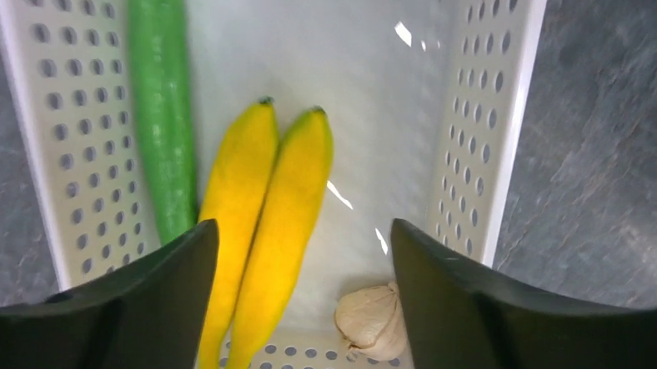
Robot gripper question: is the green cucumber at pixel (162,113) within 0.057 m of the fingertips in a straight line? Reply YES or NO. NO
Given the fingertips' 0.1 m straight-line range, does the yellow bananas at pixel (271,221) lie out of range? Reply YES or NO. NO
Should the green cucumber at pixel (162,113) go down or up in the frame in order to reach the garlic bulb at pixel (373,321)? down
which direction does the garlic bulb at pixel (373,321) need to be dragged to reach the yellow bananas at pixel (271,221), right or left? left
